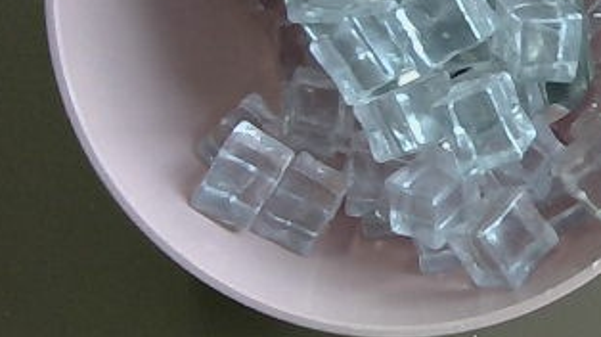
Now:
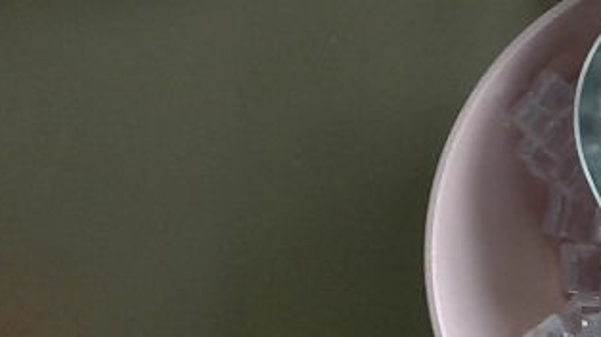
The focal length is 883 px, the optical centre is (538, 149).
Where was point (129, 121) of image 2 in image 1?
out of view
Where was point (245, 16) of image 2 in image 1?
out of view
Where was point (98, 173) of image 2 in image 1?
out of view
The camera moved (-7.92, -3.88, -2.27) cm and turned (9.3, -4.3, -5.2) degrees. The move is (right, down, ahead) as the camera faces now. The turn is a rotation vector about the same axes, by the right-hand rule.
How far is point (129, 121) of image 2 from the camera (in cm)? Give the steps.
In image 1: out of view, so can't triangulate
Depth ≈ 40.3 cm
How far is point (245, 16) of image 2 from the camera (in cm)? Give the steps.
In image 1: out of view, so can't triangulate
Depth ≈ 40.9 cm
